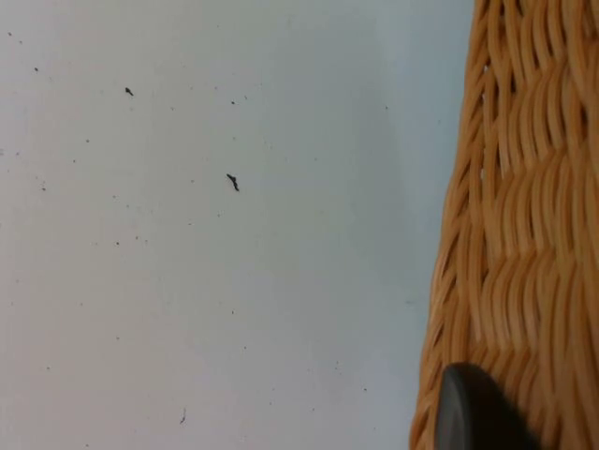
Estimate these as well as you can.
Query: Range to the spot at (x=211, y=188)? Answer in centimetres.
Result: 29.6 cm
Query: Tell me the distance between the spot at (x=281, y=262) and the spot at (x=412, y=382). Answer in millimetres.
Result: 109 mm
